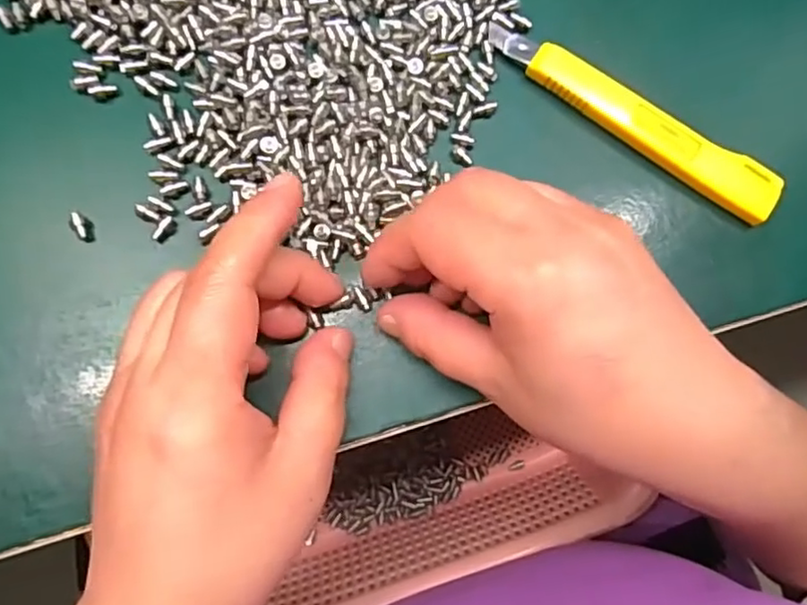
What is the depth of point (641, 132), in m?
0.257
